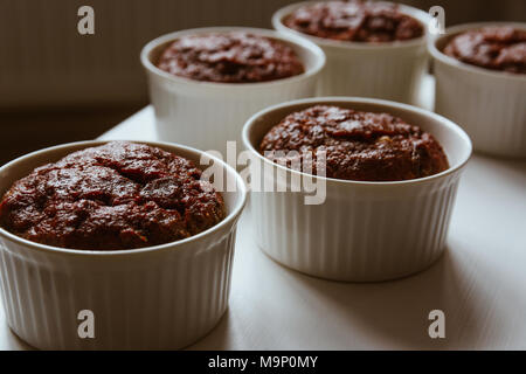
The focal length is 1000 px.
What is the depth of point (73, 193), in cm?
35.9
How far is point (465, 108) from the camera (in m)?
0.510
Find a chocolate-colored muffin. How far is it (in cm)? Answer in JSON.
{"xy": [355, 145], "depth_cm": 40.4}
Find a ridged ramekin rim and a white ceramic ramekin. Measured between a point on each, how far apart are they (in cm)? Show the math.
Ridged ramekin rim: at (361, 101), depth ≈ 44.9 cm
White ceramic ramekin: at (358, 207), depth ≈ 38.2 cm
Gap in the image plane ≈ 4.7 cm
Depth gap = 44.9 - 38.2 = 6.7 cm
Total distance = sqrt(gap in the image plane^2 + depth gap^2) = sqrt(4.7^2 + 6.7^2) = 8.2 cm
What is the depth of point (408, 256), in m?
0.398
